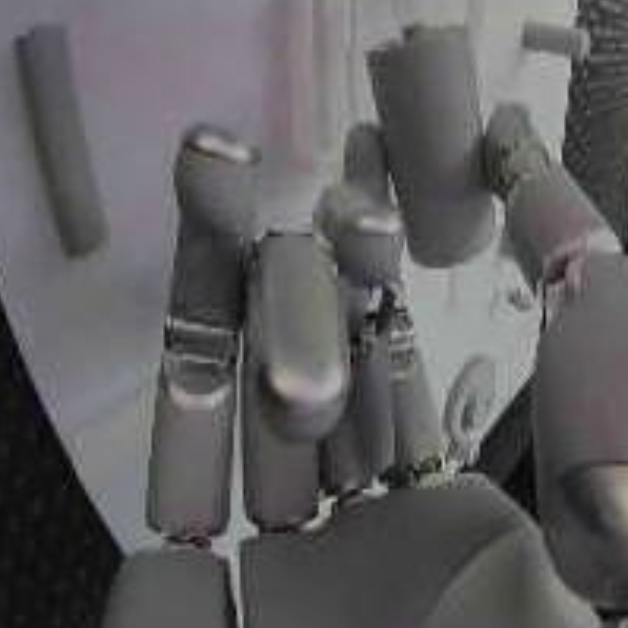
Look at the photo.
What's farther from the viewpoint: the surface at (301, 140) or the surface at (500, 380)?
surface at (500, 380)
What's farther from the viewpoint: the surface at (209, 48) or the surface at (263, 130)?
surface at (263, 130)
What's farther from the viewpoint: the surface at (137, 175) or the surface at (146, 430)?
surface at (146, 430)
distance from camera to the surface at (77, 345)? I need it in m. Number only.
0.142
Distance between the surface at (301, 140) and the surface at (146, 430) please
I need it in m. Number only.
0.113
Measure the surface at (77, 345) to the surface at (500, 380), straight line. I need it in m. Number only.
0.346
